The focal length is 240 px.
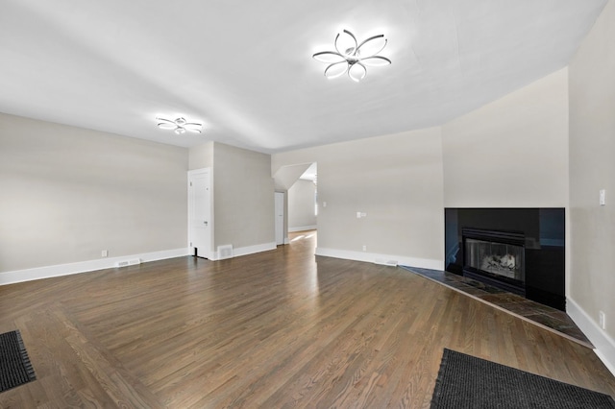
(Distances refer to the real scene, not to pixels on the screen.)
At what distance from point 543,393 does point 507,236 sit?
7.96 ft

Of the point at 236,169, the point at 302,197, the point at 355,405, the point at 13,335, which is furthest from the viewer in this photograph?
the point at 302,197

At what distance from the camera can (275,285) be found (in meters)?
3.92

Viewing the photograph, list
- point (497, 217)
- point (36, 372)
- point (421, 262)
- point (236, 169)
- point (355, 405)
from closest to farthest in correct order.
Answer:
point (355, 405)
point (36, 372)
point (497, 217)
point (421, 262)
point (236, 169)

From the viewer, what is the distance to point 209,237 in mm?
5812

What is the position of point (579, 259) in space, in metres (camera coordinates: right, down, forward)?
(2.81, 0.57, 2.50)

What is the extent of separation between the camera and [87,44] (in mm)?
2279

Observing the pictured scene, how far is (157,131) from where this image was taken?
4.95m

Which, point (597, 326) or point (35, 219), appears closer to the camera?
point (597, 326)

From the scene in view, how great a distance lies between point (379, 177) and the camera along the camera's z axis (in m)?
5.45

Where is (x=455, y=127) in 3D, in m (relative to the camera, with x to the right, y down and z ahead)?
(2.66, -1.40, 4.38)

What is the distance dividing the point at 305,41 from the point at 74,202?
5246 mm

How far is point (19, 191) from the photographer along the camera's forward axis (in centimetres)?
409

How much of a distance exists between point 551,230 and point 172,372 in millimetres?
4271

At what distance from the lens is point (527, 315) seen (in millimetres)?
2756

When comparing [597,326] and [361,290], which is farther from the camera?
[361,290]

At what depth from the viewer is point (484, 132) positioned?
3797 millimetres

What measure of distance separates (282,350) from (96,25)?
10.5 feet

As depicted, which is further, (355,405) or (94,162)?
(94,162)

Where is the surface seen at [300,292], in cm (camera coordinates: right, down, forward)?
(-11, 130, 360)

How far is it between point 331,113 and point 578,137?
3011 millimetres

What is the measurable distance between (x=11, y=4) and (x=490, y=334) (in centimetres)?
496

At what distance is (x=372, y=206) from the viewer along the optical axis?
5.54 metres
